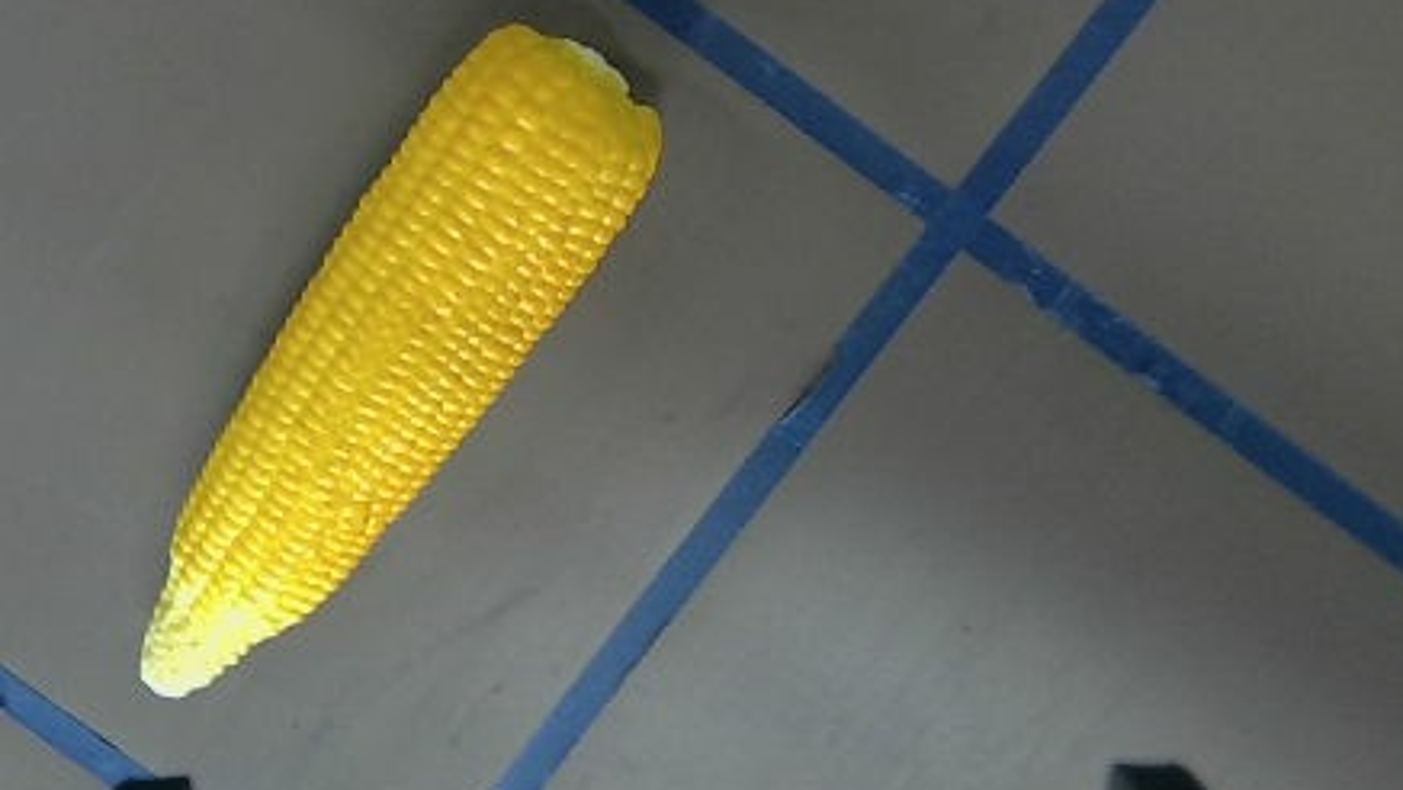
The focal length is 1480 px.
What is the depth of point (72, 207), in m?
0.363
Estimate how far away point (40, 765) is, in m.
0.386
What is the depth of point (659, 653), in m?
0.371
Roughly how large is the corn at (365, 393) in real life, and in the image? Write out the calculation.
Physical size ~ 18.2 cm
Endpoints: (157, 692), (601, 58)
Size in the image = sqrt((601 - 157)**2 + (692 - 58)**2) = 774 px
